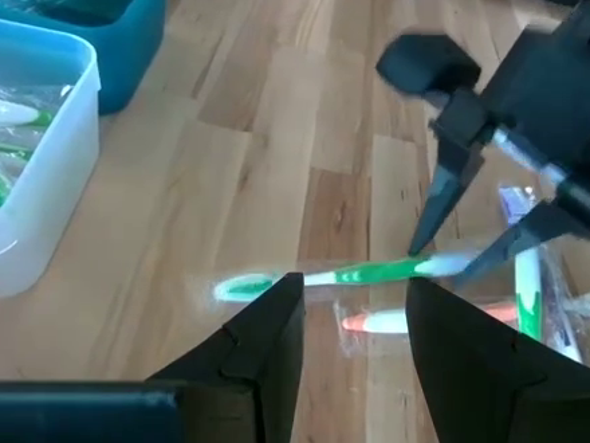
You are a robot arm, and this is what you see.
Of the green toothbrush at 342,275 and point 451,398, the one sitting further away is the green toothbrush at 342,275.
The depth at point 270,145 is 311 millimeters.
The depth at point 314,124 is 333 millimeters.
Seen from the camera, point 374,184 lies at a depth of 307 millimeters.
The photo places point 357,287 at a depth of 254 millimeters.
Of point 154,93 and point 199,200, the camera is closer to point 199,200.
